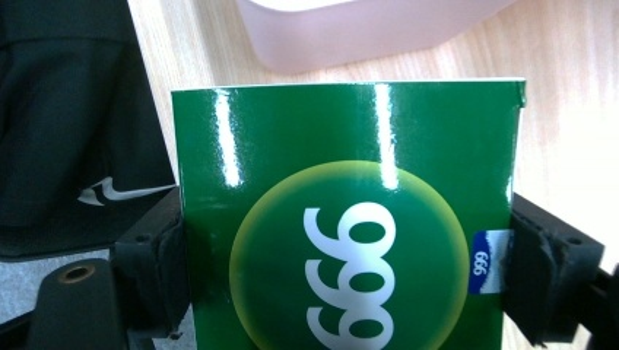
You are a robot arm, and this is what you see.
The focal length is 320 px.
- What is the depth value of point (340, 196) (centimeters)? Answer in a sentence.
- From where the picture was taken, point (340, 196) is about 7.1 cm away.
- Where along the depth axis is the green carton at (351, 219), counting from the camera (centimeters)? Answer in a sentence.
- From the viewpoint of this photo, the green carton at (351, 219) is 7.2 cm away.
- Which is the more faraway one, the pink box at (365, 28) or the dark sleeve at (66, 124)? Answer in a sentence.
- Ranking the pink box at (365, 28) and the dark sleeve at (66, 124) by depth, the farther comes out as the dark sleeve.
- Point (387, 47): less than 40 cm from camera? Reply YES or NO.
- YES
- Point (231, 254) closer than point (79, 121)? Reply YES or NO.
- YES
